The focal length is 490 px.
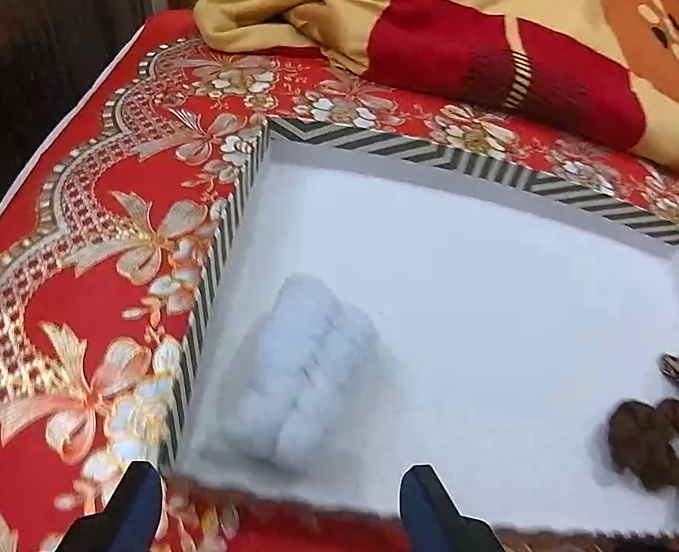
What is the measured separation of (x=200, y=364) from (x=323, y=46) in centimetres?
33.9

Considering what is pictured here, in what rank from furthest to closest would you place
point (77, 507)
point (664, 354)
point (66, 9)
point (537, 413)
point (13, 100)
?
point (66, 9), point (13, 100), point (664, 354), point (537, 413), point (77, 507)

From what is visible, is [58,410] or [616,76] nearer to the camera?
[58,410]

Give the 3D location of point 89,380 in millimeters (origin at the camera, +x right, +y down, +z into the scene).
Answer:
(-122, 48, 212)

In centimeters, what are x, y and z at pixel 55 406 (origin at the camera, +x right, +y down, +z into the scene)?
(-13.7, 5.9, 20.0)

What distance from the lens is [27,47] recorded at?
401 mm

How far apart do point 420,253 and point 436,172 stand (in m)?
0.07

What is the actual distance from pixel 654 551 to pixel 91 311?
32.7 cm

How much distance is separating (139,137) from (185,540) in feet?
0.92

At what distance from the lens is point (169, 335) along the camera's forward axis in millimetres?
234

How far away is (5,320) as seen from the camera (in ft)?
0.74

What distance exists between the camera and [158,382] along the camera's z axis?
0.22m

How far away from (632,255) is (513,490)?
22.2cm

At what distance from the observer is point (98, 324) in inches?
9.13

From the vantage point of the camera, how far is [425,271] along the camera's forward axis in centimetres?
28.0

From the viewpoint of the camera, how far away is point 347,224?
294 mm

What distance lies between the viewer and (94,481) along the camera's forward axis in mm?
182

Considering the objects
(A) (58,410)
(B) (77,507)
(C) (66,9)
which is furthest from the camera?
(C) (66,9)

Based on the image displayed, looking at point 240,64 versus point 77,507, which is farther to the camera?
point 240,64

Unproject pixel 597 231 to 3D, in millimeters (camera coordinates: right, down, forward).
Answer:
(193, -40, 330)

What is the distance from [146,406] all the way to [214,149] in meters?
0.19

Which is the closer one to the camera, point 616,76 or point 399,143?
point 399,143

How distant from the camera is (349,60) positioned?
0.41 metres
